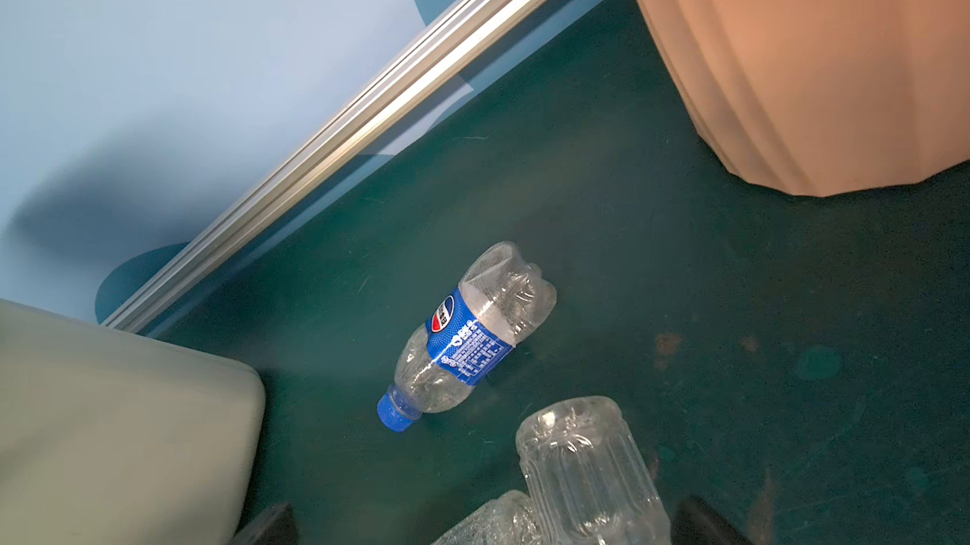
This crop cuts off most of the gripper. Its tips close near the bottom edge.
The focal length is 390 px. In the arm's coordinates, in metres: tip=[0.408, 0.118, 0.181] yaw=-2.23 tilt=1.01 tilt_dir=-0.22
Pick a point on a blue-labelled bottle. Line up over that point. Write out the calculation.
Blue-labelled bottle: at (498, 305)
Going straight down, the gripper lands at: (602, 499)
Offset right in the image ≈ -0.054 m
Offset up in the image ≈ 0.105 m
Image right, in the arm's axes = (cos(yaw), sin(yaw)) = (cos(-2.23), sin(-2.23)) = (-0.612, -0.790)
Image up, in the arm's axes = (-sin(yaw), cos(yaw)) = (0.790, -0.612)
Move = offset right × image right + offset up × image up = -0.054 × (-0.612, -0.790) + 0.105 × (0.790, -0.612) = (0.116, -0.022) m
Goal = tip + move = (0.408, 0.118) + (0.116, -0.022) = (0.524, 0.096) m
Distance to move = √(0.116² + (-0.022)²) = 0.118 m
Lined up before moving (within 0.02 m)? 0.118 ≥ 0.02, so no
